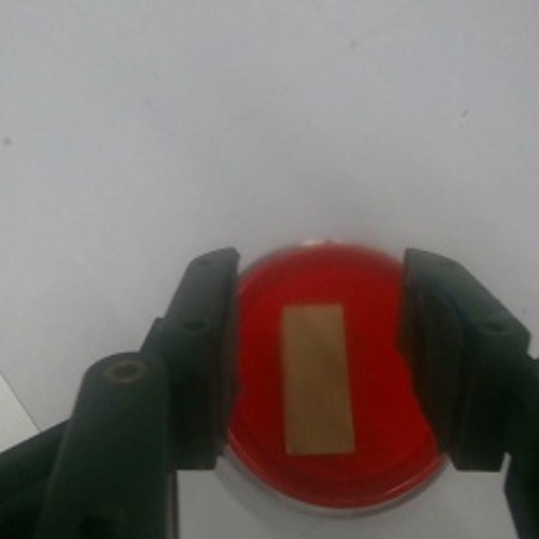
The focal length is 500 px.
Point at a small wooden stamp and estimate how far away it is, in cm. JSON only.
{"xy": [319, 378], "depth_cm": 12.1}
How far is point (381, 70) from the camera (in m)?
0.199
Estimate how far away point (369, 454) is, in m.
0.137
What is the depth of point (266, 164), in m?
0.181
